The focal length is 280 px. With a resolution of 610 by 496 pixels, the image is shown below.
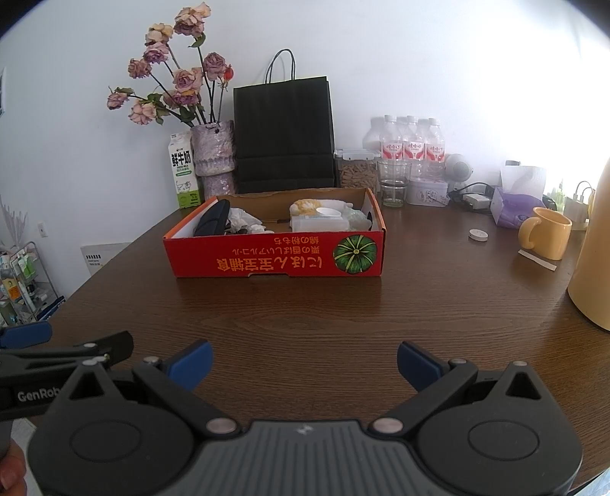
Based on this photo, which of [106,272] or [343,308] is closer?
[343,308]

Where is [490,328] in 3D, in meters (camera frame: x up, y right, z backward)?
(-0.063, 0.222, -0.286)

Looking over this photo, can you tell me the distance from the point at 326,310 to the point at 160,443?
305 millimetres

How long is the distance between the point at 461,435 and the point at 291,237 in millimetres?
342

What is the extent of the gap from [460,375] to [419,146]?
29.81 inches

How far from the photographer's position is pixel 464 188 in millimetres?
700

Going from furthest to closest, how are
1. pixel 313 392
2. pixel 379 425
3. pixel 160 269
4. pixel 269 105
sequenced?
pixel 269 105 > pixel 160 269 > pixel 313 392 > pixel 379 425

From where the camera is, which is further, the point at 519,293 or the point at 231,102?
the point at 231,102

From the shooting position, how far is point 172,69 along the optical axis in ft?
2.166

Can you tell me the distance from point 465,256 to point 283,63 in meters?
0.696

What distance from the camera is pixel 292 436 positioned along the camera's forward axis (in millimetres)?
53

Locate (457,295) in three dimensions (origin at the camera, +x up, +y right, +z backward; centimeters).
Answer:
(-2.7, 20.6, -34.6)

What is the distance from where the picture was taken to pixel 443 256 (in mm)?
436

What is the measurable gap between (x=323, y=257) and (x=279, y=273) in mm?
70

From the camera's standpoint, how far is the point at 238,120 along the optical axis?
653 mm

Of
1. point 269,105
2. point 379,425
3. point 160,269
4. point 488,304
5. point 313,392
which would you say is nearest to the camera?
point 379,425

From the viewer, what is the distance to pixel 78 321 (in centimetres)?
35.0

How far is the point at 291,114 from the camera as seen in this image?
631mm

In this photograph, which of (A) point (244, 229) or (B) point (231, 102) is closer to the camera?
(A) point (244, 229)

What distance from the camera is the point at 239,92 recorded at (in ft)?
2.026

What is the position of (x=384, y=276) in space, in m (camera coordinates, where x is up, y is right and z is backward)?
(0.000, 0.113, -0.400)

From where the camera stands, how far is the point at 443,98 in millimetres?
620

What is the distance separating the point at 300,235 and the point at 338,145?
20.16 inches
